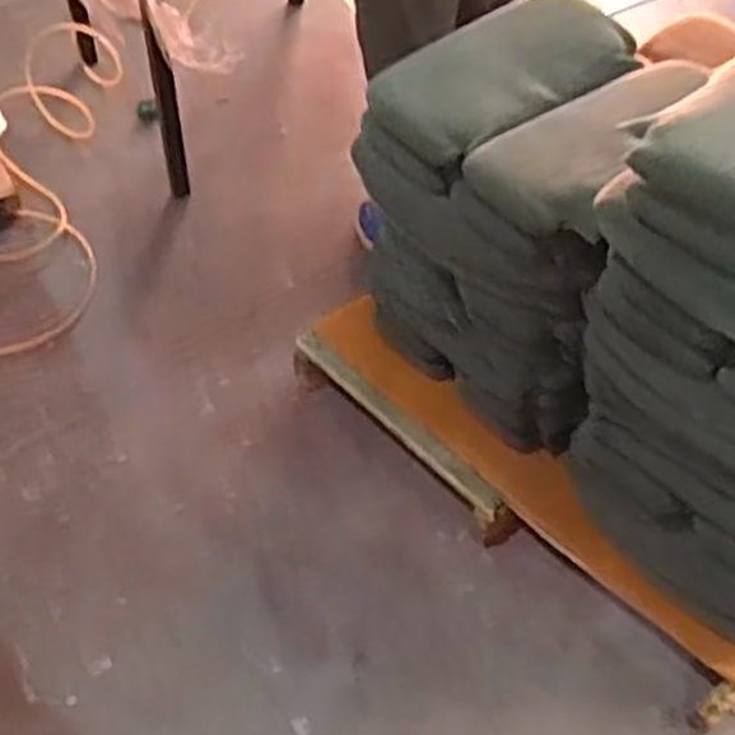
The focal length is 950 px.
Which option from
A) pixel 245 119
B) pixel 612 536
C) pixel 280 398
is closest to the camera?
pixel 612 536

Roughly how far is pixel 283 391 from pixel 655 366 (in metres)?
0.85

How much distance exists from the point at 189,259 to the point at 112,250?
17.3cm

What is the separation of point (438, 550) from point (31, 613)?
71.6 cm

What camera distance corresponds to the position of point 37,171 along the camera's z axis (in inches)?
92.36

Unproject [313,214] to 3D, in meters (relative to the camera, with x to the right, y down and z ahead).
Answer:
(-0.124, -0.345, 2.271)

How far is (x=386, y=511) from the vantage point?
1.76 meters

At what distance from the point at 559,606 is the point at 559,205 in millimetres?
698

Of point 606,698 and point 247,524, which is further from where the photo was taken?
point 247,524

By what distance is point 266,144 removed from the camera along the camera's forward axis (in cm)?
250.7

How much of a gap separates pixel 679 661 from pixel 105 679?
927 millimetres

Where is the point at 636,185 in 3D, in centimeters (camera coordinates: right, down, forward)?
(31.0, -20.5, 112.9)

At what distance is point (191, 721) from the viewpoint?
145.8 cm

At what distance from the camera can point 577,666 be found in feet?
5.04

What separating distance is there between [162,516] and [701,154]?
1.08 metres

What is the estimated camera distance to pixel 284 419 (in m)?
1.86

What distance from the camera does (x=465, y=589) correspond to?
1.59 m

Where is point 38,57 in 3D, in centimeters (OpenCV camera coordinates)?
(-84.4, -78.0, 256.3)

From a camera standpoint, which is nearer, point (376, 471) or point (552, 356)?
point (552, 356)

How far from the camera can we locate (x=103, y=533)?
5.500 feet

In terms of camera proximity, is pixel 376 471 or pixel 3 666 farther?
pixel 376 471

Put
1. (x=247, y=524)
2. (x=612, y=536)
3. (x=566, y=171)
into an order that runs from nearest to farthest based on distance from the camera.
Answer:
(x=566, y=171)
(x=612, y=536)
(x=247, y=524)

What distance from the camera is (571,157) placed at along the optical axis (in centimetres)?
140.2
